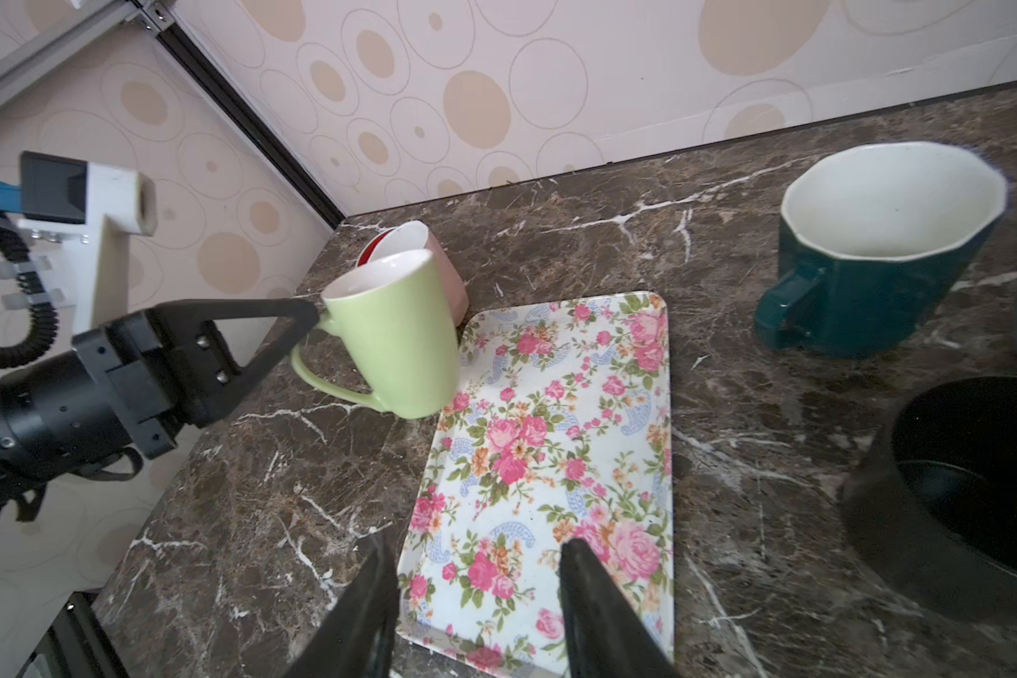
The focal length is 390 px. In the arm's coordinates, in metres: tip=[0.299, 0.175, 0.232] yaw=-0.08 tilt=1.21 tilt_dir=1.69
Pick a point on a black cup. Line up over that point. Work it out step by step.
Black cup: pixel (927, 451)
Where the gripper would land: (639, 640)
Offset right in the picture ≈ 0.176 m
Offset up in the picture ≈ 0.073 m
Picture right, in the arm's axes = (cos(yaw), sin(yaw)) = (cos(-0.08), sin(-0.08)) = (0.997, -0.080)
Picture up, in the arm's axes = (-sin(yaw), cos(yaw)) = (0.080, 0.997)
Move = offset right * picture right + offset up * picture up = 0.176 * (0.997, -0.080) + 0.073 * (0.080, 0.997) = (0.181, 0.059) m
Target = tip + move = (0.299, 0.175) + (0.181, 0.059) = (0.480, 0.234) m
Length of the move = sqrt(0.181^2 + 0.059^2) = 0.190 m
Lined up before the move (within 0.02 m)? 0.190 >= 0.02, so no
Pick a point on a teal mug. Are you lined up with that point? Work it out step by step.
Teal mug: pixel (892, 211)
Where the gripper would land: (639, 640)
Offset right in the picture ≈ 0.200 m
Offset up in the picture ≈ 0.175 m
Picture right, in the arm's axes = (cos(yaw), sin(yaw)) = (cos(-0.08), sin(-0.08)) = (0.997, -0.080)
Picture up, in the arm's axes = (-sin(yaw), cos(yaw)) = (0.080, 0.997)
Move = offset right * picture right + offset up * picture up = 0.200 * (0.997, -0.080) + 0.175 * (0.080, 0.997) = (0.213, 0.158) m
Target = tip + move = (0.299, 0.175) + (0.213, 0.158) = (0.512, 0.333) m
Length of the move = sqrt(0.213^2 + 0.158^2) = 0.265 m
Lined up (within 0.02 m)? 0.265 >= 0.02, so no
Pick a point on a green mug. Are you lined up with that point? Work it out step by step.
Green mug: pixel (386, 314)
Where the gripper would land: (639, 640)
Offset right in the picture ≈ -0.088 m
Offset up in the picture ≈ 0.149 m
Picture right, in the arm's axes = (cos(yaw), sin(yaw)) = (cos(-0.08), sin(-0.08)) = (0.997, -0.080)
Picture up, in the arm's axes = (-sin(yaw), cos(yaw)) = (0.080, 0.997)
Move = offset right * picture right + offset up * picture up = -0.088 * (0.997, -0.080) + 0.149 * (0.080, 0.997) = (-0.076, 0.156) m
Target = tip + move = (0.299, 0.175) + (-0.076, 0.156) = (0.223, 0.331) m
Length of the move = sqrt((-0.076)^2 + 0.156^2) = 0.174 m
Lined up (within 0.02 m)? 0.174 >= 0.02, so no
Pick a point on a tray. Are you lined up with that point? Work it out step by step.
Tray: pixel (551, 446)
Where the gripper would land: (639, 640)
Offset right in the picture ≈ -0.040 m
Offset up in the picture ≈ 0.128 m
Picture right, in the arm's axes = (cos(yaw), sin(yaw)) = (cos(-0.08), sin(-0.08)) = (0.997, -0.080)
Picture up, in the arm's axes = (-sin(yaw), cos(yaw)) = (0.080, 0.997)
Move = offset right * picture right + offset up * picture up = -0.040 * (0.997, -0.080) + 0.128 * (0.080, 0.997) = (-0.030, 0.131) m
Target = tip + move = (0.299, 0.175) + (-0.030, 0.131) = (0.269, 0.306) m
Length of the move = sqrt((-0.030)^2 + 0.131^2) = 0.134 m
Lined up (within 0.02 m)? 0.134 >= 0.02, so no
